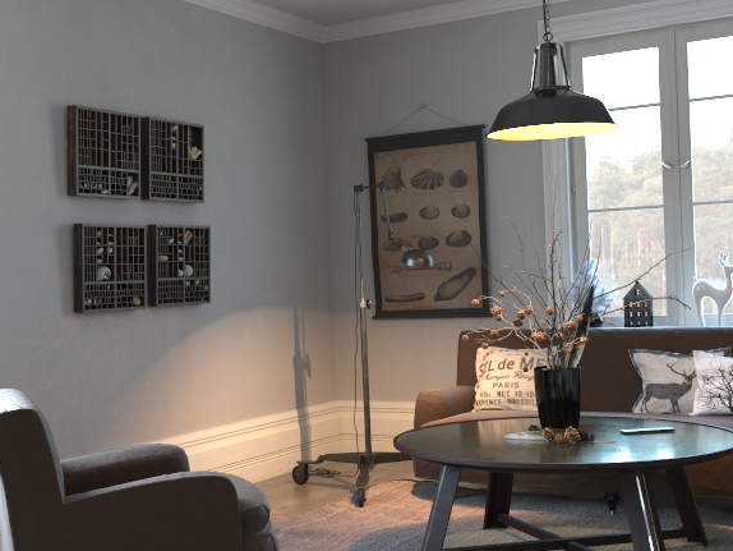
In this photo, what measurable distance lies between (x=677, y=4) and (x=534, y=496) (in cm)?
274

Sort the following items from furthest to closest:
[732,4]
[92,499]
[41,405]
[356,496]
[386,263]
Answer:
[386,263], [732,4], [356,496], [41,405], [92,499]

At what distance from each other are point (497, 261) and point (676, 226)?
1026 millimetres

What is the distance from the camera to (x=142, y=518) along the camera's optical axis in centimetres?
335

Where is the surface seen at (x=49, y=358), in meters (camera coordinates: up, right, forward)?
(-0.37, -1.43, 5.00)

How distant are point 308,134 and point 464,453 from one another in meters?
3.44

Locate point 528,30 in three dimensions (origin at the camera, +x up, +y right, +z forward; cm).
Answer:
(141, 92, 670)

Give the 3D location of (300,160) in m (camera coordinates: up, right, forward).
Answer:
(0.71, -0.41, 7.03)

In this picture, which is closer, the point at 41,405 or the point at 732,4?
the point at 41,405

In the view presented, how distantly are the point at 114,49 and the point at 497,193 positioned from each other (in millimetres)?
2471

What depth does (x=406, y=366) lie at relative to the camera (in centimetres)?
709

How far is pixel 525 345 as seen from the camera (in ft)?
20.0

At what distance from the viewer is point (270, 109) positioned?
6740 mm

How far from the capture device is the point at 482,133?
267 inches

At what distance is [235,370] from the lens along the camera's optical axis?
6.31 meters

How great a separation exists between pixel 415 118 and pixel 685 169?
5.33ft

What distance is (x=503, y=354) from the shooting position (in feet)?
19.6

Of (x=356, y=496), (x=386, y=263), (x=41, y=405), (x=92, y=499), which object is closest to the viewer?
(x=92, y=499)

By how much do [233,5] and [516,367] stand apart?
8.36ft

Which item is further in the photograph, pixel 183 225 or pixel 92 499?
pixel 183 225

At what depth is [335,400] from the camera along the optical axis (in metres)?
7.28

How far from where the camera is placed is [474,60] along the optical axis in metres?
6.85

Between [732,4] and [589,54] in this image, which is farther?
[589,54]
